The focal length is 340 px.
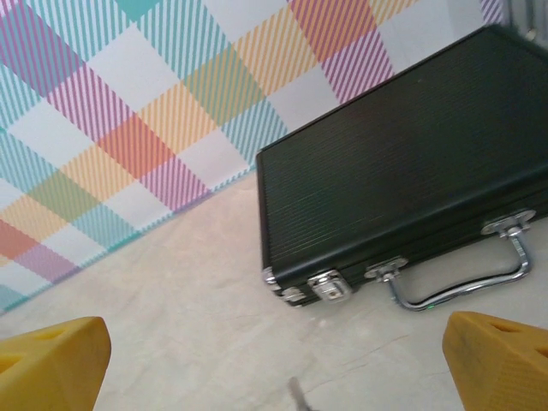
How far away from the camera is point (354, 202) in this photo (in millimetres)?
292

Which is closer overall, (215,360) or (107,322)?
(215,360)

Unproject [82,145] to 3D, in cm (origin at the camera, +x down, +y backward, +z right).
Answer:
(-9.6, -52.6, -29.5)

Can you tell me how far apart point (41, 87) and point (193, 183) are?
0.843 feet

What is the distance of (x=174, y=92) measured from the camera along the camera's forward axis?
0.484 m

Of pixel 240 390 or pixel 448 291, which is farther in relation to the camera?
pixel 240 390

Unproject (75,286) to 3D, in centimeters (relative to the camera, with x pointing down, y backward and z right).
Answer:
(15.0, -62.6, -36.5)

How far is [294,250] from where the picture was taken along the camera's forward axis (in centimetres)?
29.4

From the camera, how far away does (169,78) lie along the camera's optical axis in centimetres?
47.1

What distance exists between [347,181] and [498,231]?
0.411 feet

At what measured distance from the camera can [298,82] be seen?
0.489m

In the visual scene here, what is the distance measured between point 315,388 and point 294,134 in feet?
0.901

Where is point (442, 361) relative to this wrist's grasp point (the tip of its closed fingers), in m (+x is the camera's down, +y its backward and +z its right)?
(0.077, -0.148, 0.123)

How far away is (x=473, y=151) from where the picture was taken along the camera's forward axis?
259 millimetres

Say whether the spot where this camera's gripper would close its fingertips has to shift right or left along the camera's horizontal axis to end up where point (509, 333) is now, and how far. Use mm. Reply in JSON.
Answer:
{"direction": "right", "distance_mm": 53}

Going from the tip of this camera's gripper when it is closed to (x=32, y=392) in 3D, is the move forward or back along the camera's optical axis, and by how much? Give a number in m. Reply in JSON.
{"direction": "back", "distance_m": 0.026}

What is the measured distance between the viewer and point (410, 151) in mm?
293

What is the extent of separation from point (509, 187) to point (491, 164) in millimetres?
21

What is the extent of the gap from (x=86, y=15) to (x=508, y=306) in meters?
0.533

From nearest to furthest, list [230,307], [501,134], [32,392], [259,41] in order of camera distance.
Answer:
[32,392] → [501,134] → [230,307] → [259,41]

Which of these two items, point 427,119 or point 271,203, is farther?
point 271,203

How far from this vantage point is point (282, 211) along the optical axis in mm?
334

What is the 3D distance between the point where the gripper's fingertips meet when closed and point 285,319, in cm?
25.5

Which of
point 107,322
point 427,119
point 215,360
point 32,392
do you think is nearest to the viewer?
point 32,392

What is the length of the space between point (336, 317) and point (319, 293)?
0.111 feet

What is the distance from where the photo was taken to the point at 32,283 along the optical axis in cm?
72.8

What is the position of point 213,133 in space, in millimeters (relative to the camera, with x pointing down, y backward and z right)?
(-116, -531, -89)
